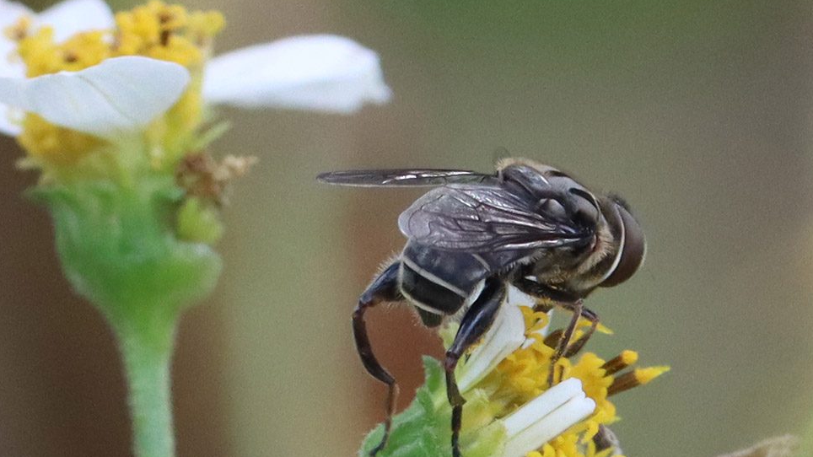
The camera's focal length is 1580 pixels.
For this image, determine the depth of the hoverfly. About 0.060 m
